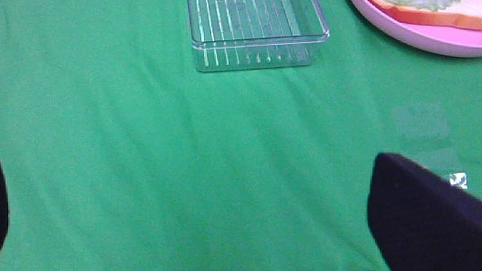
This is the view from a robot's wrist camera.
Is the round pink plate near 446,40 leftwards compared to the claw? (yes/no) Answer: no
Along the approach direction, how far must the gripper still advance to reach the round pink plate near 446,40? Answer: 32.6 centimetres
